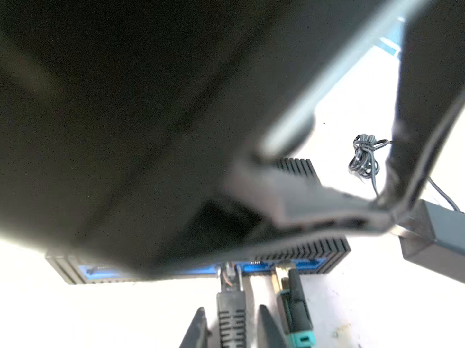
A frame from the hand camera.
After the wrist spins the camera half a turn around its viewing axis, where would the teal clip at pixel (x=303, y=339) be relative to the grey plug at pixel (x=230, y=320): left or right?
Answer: left
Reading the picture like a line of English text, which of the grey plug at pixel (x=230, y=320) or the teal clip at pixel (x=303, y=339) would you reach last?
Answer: the teal clip
